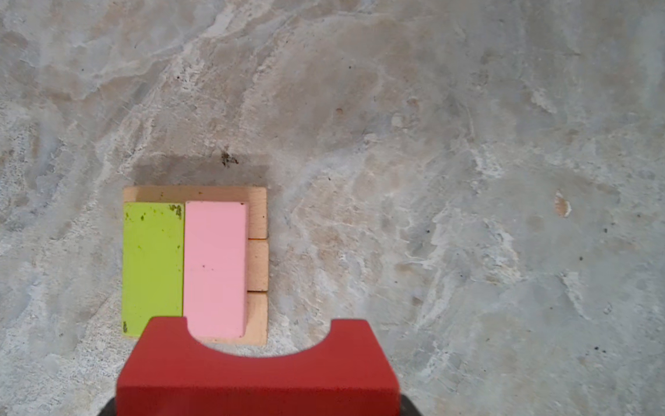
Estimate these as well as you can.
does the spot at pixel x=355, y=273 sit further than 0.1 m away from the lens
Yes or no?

Yes.

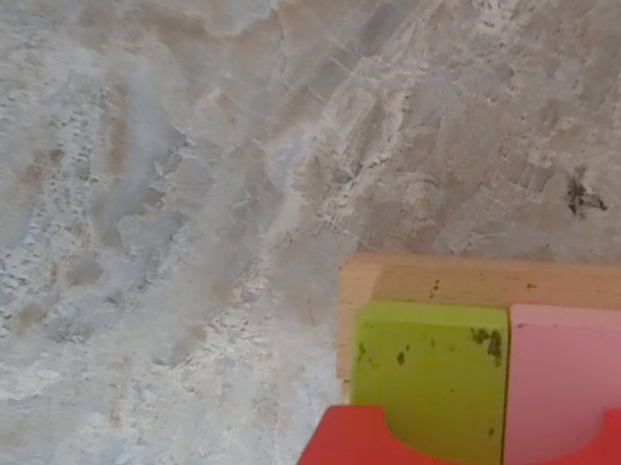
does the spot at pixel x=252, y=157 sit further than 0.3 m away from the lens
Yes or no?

No.

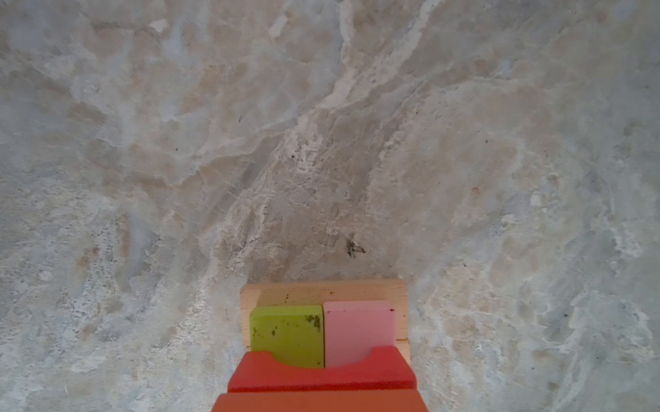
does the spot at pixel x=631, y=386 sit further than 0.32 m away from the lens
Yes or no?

No.

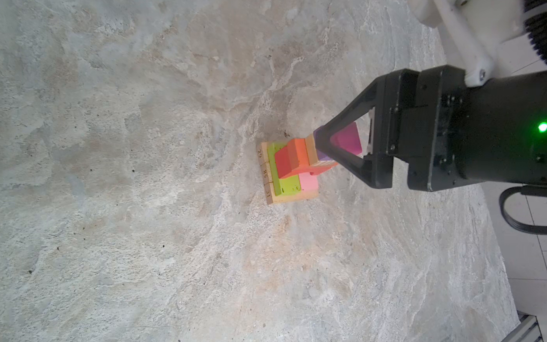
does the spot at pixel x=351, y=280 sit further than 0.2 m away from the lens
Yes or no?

Yes.

